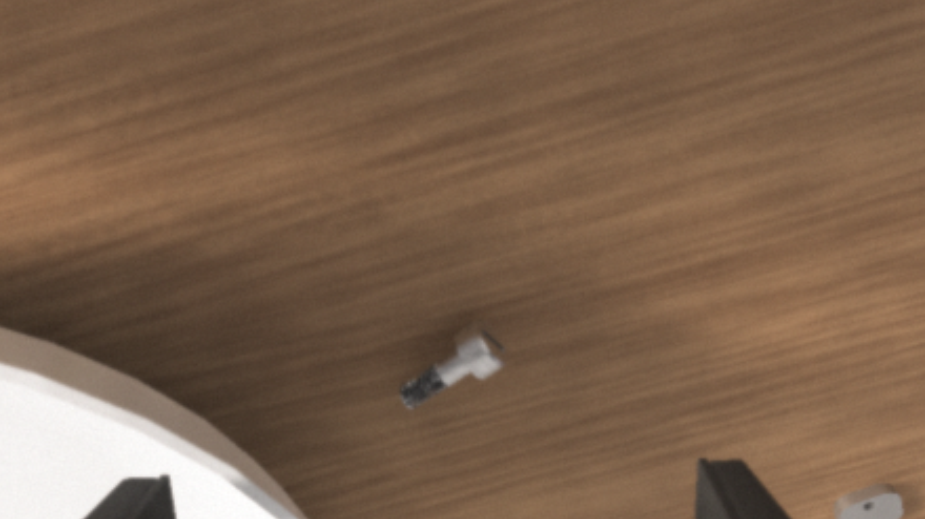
what correction lines the end effector up with the bolt at <469, 356>? horizontal and vertical
Answer: Right by 5 millimetres, up by 9 millimetres
How far to go forward till I'm level with the bolt at <469, 356>?
Answer: 33 millimetres
The bowl at <26, 467> sideways from the fingers: how far?
Answer: Left by 93 millimetres
What advance is still needed to bring the fingertips level with the bowl at <26, 467>?
Answer: 38 millimetres
